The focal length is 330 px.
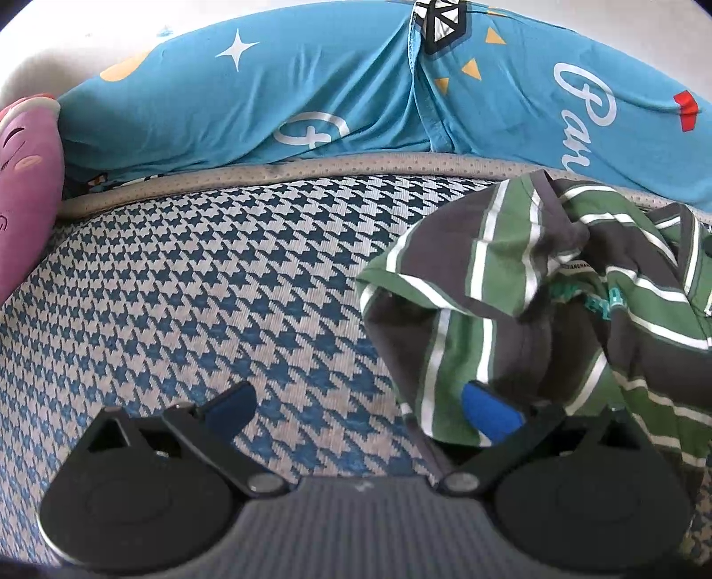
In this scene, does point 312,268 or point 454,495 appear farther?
point 312,268

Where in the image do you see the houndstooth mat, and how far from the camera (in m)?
[200, 285], 0.229 m

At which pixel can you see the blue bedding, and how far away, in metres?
(266,103), 0.278 metres

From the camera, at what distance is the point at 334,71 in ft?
0.817

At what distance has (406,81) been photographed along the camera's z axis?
25.3cm

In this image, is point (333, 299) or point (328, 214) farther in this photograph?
point (328, 214)

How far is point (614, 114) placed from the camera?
23.8 centimetres

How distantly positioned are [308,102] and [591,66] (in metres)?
0.305

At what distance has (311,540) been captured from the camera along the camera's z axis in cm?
4.5

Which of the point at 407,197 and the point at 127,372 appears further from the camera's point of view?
the point at 407,197

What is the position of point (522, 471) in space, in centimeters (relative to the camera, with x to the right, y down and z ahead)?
(3.4, 3.6, 5.9)

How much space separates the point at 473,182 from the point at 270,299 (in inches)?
8.42

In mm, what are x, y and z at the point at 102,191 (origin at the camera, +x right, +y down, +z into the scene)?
(-349, -154, 321)

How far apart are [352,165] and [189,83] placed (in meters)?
0.212

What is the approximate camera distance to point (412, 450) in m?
0.159

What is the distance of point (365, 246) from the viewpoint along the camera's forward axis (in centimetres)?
24.1

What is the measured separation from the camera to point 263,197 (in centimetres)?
28.7

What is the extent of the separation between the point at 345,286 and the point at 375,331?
5.3cm

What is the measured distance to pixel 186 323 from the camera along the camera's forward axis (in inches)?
8.25
